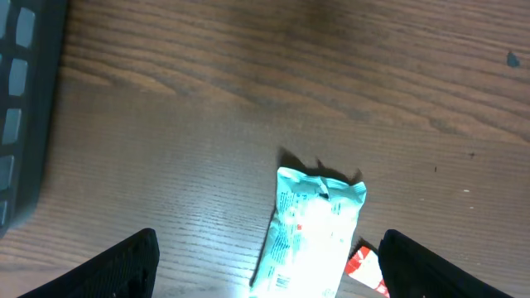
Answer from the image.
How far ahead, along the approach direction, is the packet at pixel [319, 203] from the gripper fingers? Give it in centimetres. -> Around 11.8 centimetres
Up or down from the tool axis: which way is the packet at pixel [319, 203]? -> Down
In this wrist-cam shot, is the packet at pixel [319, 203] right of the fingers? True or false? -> True
